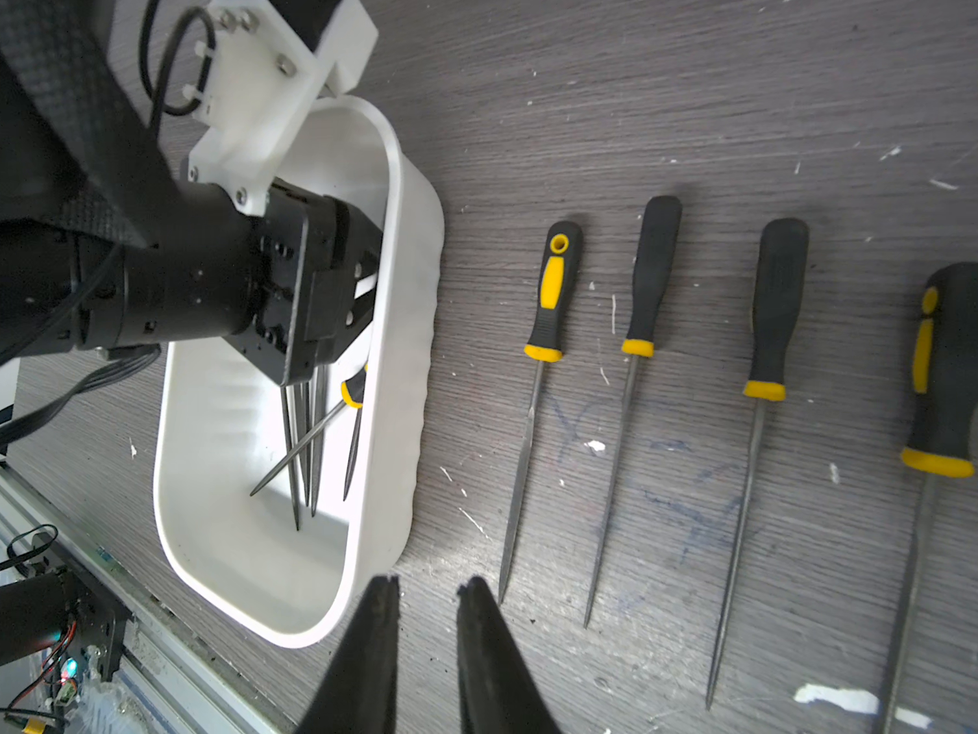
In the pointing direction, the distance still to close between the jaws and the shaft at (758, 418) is 3.0 inches.
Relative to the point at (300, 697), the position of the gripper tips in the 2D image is higher.
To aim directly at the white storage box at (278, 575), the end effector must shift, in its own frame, down.
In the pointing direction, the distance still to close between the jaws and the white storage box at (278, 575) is 4.2 inches.
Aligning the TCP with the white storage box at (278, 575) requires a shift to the left.
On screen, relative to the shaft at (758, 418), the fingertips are lower.
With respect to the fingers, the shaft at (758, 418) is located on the right.
